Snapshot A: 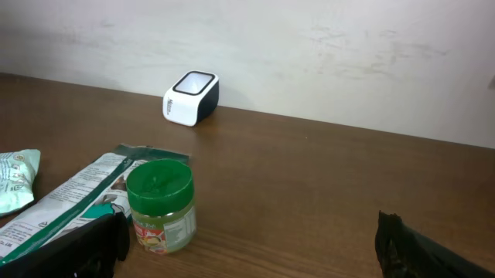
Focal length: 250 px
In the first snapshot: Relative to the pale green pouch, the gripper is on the right.
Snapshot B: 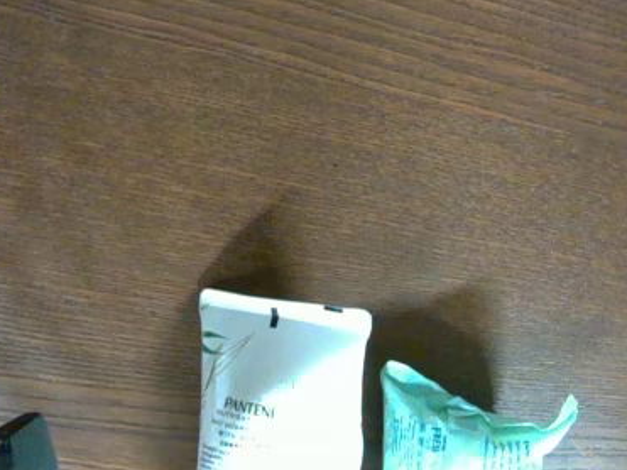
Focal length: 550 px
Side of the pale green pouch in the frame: right.
